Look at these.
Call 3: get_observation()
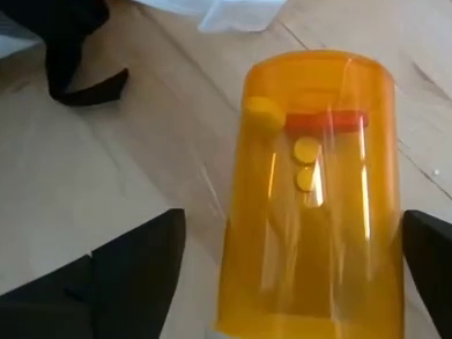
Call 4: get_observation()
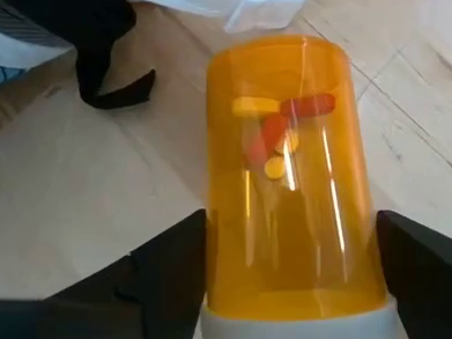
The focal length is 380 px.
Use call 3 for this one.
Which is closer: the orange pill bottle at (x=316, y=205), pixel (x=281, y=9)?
The orange pill bottle at (x=316, y=205)
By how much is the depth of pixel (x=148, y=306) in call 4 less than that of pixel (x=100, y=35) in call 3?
6.4 cm
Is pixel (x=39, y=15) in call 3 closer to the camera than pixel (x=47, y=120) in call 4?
Yes
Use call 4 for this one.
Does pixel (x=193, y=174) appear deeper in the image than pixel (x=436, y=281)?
Yes
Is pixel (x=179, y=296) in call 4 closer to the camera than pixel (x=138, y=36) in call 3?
Yes
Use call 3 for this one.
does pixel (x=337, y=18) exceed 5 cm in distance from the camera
Yes
